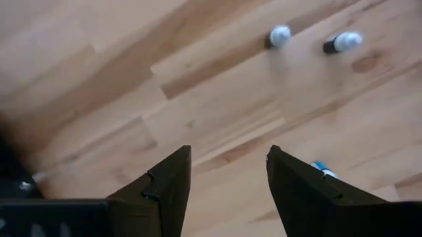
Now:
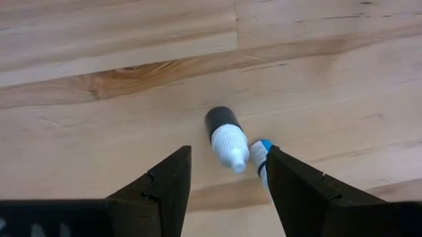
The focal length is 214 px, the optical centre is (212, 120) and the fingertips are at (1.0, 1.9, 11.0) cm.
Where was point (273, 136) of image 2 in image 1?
[321, 158]
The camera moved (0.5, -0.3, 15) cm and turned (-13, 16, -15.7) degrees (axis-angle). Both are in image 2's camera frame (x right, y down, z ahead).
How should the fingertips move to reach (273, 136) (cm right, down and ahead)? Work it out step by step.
Match in image 1: (321, 158)
Lens distortion: small
Without the rotation = (321, 158) rotated by (13, -16, 15.7) degrees = (246, 125)
Parallax in x = 246 - 273 = -27 px
Pixels from centre = 246 - 212 = 34 px
Depth = (focal length * move right - pixels from centre * move ahead) / parallax = (214 * 0.5 - 34 * 15) / (-27) = (107 - 510) / (-27) = -403 / (-27) = 14.9 cm
Right of the camera = (x - centre x) * depth / focal length = (273 - 212) * 14.9 / 214 = 4.2 cm
Down from the camera = (y - centre y) * depth / focal length = (136 - 120) * 14.9 / 214 = 1.1 cm
Offset = (right, down, depth) - fingertips = (4.2, 1.1, 14.9) - (1.0, 1.9, 11.0) = (3.2, -0.8, 3.9) cm
Is that point where the fingertips would close? no
